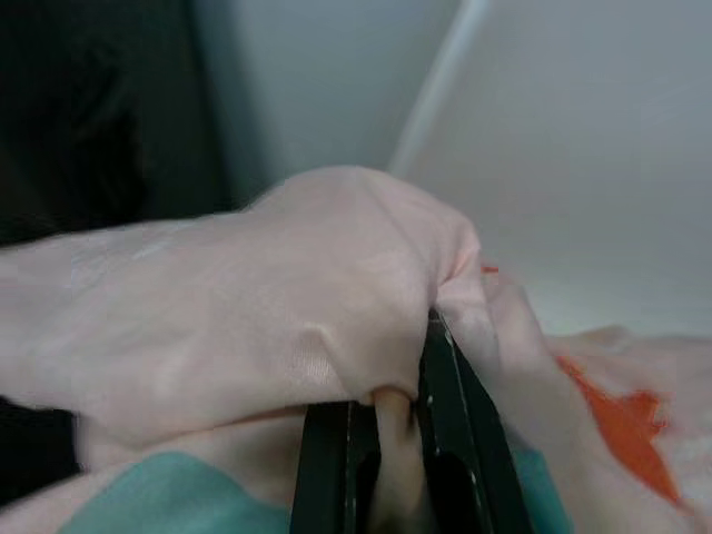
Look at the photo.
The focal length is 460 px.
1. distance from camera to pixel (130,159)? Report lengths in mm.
Depth: 395mm.
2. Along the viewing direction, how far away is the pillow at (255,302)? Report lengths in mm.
Somewhere near 84mm.
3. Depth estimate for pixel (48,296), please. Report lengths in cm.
12.0cm from the camera.
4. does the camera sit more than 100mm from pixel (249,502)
no
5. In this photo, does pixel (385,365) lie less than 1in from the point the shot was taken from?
no
